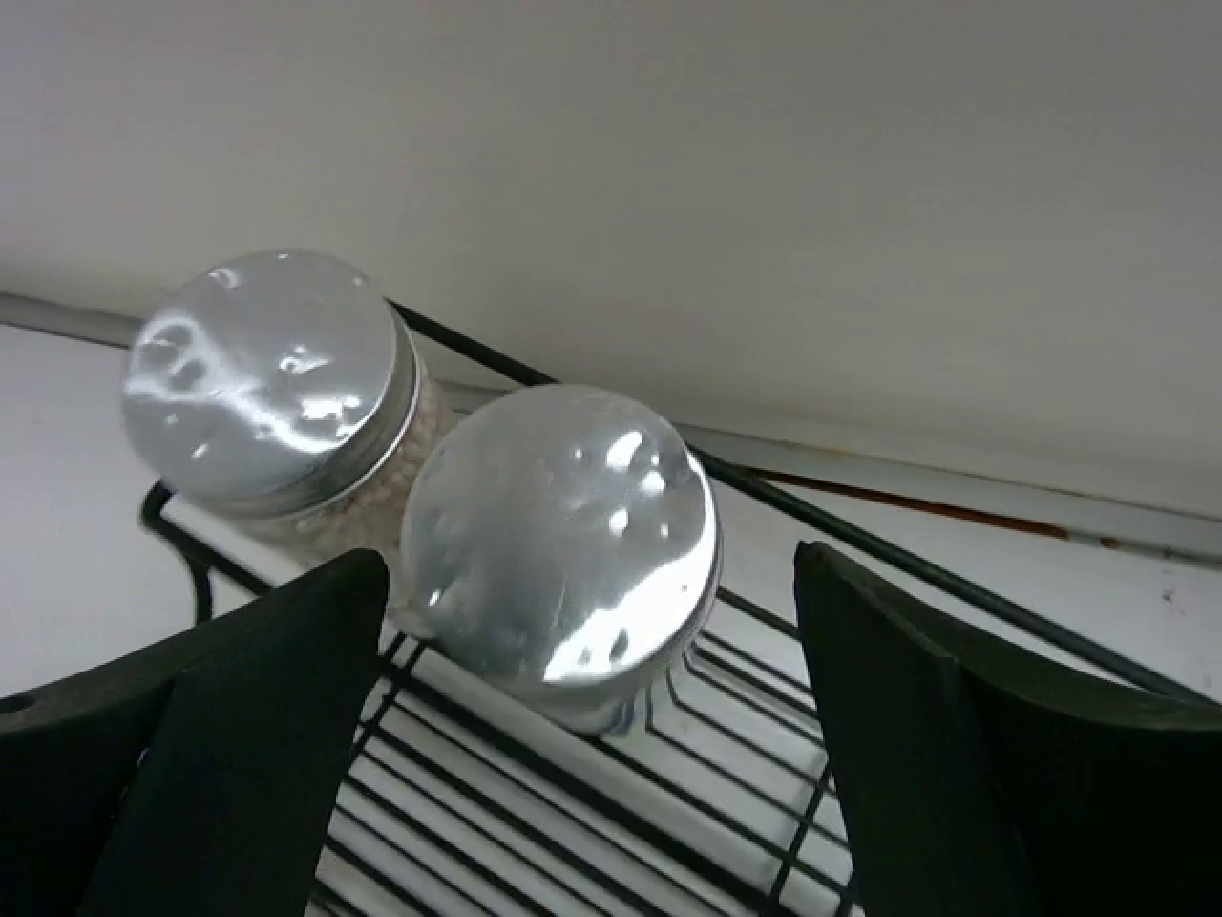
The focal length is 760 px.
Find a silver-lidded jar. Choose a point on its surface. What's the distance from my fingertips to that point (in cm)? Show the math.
Where the fingertips would meet: pixel (588, 561), depth ~ 14.9 cm
Silver-lidded jar: pixel (562, 530), depth ~ 13.6 cm
Forward = object depth - fingertip depth = 13.6 - 14.9 = -1.3 cm
Right of the fingertips ~ -0.4 cm
Down from the fingertips ~ -0.7 cm
Total distance = sqrt(forward**2 + right**2 + down**2) = sqrt((-1.3)**2 + (-0.4)**2 + (-0.7)**2) = 1.5 cm
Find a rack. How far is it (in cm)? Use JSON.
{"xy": [472, 810], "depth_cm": 38.4}
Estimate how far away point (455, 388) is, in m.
0.493
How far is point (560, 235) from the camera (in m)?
0.342
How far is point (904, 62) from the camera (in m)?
0.226
